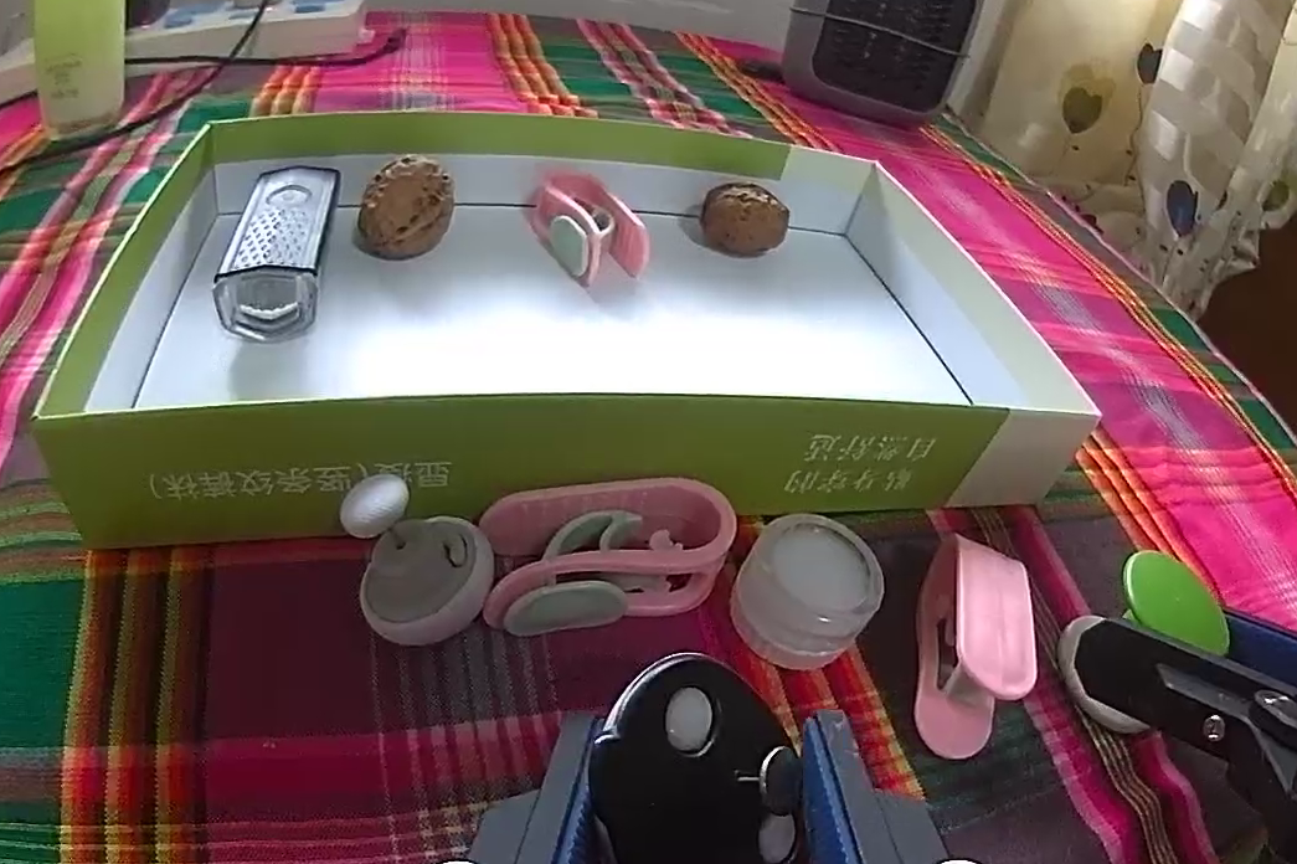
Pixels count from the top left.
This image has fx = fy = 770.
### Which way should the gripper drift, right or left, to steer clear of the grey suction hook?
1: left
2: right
2: right

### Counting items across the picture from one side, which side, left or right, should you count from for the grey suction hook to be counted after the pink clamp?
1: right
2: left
1: right

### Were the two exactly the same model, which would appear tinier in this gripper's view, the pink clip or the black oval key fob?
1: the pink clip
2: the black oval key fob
1: the pink clip

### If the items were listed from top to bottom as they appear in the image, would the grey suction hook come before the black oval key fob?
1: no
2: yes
2: yes

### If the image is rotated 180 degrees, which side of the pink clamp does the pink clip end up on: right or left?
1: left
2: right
2: right

